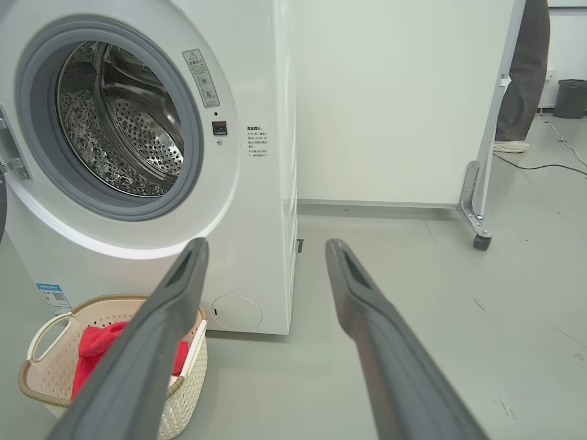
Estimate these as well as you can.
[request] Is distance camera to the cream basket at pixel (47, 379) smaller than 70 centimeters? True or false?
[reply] True.
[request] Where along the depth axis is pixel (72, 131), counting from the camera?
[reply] About 51.7 centimeters.
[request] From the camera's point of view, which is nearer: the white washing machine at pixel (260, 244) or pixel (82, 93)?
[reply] The white washing machine at pixel (260, 244).
